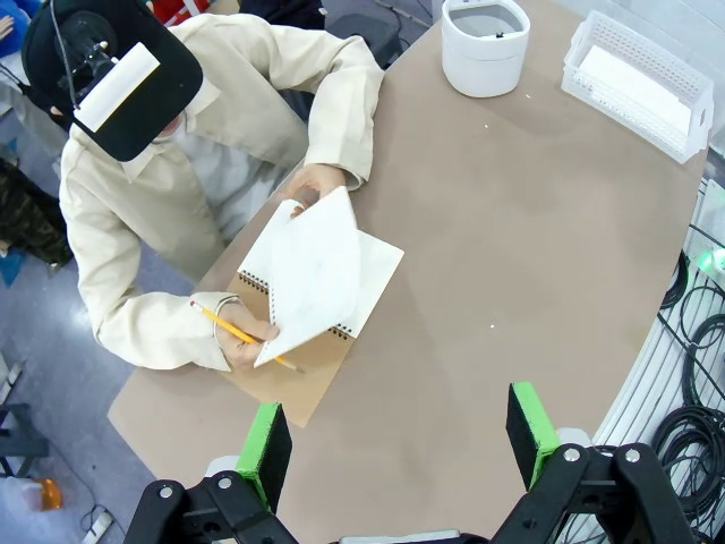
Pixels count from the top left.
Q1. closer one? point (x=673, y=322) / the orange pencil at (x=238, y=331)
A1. The orange pencil at (x=238, y=331), it seems.

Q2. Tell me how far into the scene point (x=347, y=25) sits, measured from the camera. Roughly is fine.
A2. About 139 centimetres.

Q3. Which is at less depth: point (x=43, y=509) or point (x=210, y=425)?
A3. point (x=210, y=425)

